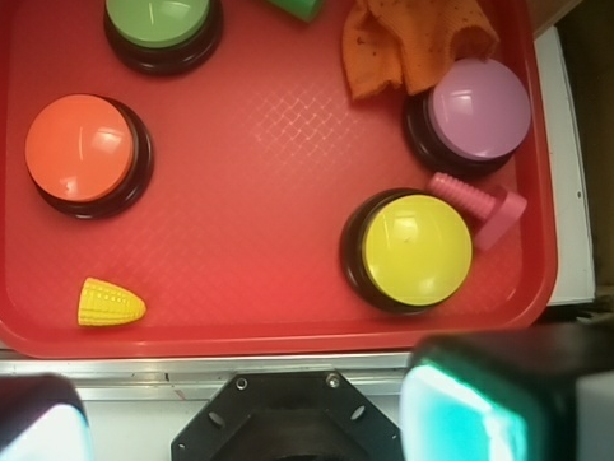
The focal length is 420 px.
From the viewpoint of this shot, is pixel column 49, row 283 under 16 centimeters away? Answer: No
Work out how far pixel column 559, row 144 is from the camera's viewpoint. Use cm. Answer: 34.9 centimeters
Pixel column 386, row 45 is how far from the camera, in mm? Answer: 308 millimeters
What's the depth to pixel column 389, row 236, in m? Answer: 0.287 meters
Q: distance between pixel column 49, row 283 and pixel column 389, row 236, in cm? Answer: 24.8 centimeters
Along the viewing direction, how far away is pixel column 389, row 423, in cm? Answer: 30.1 centimeters
